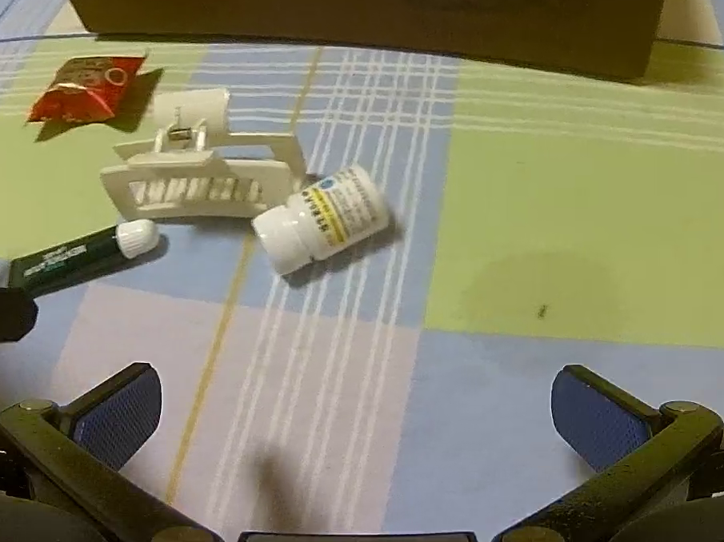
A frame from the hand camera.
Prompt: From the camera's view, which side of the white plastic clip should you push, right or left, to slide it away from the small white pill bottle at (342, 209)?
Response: Right

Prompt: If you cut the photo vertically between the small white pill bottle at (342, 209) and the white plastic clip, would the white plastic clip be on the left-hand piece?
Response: Yes

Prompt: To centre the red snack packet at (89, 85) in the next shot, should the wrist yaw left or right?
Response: Left

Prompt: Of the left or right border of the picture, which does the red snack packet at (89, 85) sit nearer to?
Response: Left

